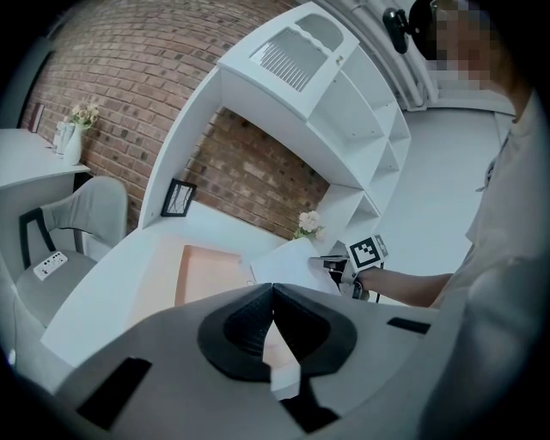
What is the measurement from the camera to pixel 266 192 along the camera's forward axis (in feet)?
2.287

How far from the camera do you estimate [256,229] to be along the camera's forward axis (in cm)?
66.7

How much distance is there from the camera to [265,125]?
0.465 metres

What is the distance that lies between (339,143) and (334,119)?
5.37 inches

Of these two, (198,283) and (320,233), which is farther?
(320,233)

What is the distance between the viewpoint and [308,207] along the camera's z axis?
0.821 metres

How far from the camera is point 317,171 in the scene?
664mm

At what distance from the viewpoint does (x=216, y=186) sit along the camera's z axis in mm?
600

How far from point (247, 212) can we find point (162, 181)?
437 millimetres

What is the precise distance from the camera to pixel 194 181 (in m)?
0.556

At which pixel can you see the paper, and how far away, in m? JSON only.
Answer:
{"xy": [288, 261], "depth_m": 0.369}

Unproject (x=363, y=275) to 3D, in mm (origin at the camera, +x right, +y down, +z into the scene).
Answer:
(201, 123, 242)

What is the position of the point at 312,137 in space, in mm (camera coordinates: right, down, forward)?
(133, -281, 381)

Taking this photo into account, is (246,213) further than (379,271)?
Yes

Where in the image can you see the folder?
[279,344]

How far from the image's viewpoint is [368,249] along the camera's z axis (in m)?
0.232

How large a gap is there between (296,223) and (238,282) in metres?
0.573

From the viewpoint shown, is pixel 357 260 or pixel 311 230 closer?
pixel 357 260

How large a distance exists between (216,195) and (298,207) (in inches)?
18.89
